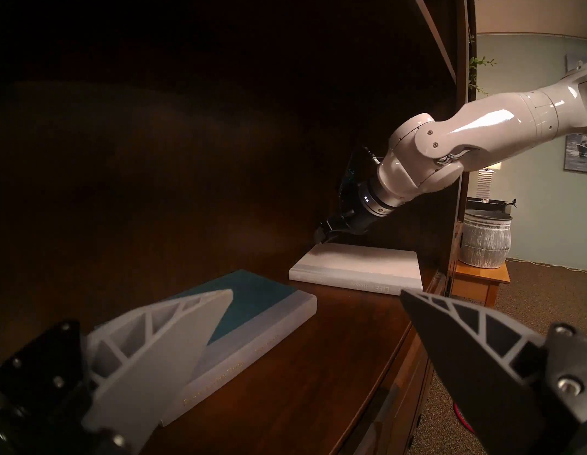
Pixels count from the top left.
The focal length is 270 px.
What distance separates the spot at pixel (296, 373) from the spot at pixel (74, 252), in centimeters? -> 27.7 cm
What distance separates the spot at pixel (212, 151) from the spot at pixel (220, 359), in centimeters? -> 28.5 cm
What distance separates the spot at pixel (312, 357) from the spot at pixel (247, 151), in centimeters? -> 33.4 cm
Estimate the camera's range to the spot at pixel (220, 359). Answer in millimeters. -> 260 mm
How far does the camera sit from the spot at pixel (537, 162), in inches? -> 92.3 in
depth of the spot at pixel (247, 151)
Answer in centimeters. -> 45.1 cm
